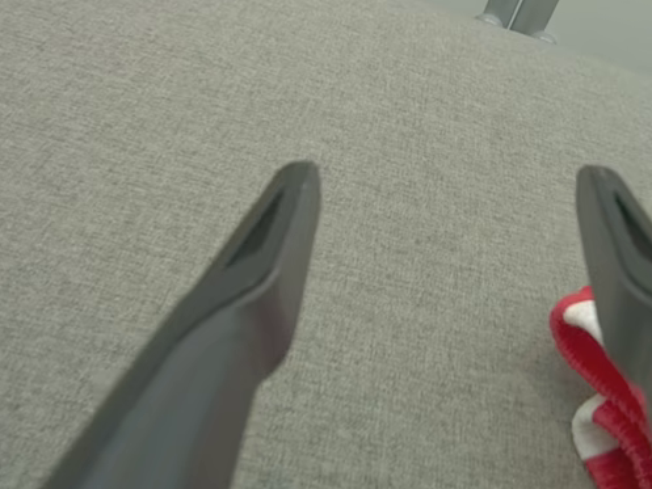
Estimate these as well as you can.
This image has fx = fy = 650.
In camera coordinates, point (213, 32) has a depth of 11 inches.
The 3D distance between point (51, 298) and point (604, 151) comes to 9 inches.
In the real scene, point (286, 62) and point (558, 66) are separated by 7 inches, point to point.
